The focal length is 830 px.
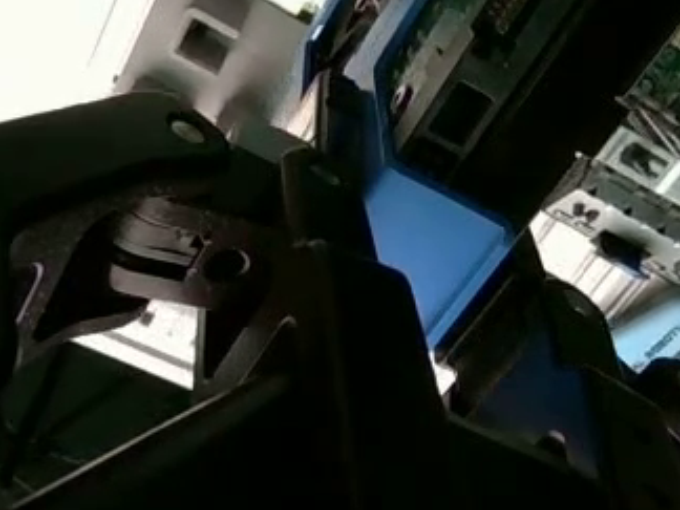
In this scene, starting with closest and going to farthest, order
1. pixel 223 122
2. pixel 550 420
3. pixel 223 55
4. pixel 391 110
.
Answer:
pixel 550 420 < pixel 391 110 < pixel 223 55 < pixel 223 122

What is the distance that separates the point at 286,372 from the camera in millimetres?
91

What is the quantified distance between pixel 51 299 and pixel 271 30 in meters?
0.39

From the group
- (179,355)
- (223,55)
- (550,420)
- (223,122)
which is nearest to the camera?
(550,420)

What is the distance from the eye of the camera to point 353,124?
14.8 centimetres

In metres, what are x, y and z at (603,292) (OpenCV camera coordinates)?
(0.180, 0.025, 0.565)

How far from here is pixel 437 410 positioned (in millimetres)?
83

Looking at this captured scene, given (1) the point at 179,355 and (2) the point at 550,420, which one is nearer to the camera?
(2) the point at 550,420

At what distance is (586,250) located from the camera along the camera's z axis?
550mm

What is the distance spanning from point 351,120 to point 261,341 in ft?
0.20

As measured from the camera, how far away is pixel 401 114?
14.4cm

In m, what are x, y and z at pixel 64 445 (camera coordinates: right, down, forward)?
(-0.531, 0.367, 1.614)

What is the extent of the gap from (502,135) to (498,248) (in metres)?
0.02

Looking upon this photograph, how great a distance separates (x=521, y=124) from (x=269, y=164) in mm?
42

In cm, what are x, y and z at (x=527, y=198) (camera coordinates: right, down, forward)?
(3.1, -1.0, 13.8)

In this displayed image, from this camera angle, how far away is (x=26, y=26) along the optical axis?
0.47 metres

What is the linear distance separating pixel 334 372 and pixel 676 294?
50.9 cm

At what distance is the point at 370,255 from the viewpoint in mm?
109

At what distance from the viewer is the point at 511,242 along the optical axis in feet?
0.44

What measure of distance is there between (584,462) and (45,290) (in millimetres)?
65

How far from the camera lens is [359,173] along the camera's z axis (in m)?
0.14

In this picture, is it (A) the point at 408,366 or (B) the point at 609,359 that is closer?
(A) the point at 408,366

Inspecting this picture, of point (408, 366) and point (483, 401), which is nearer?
point (408, 366)
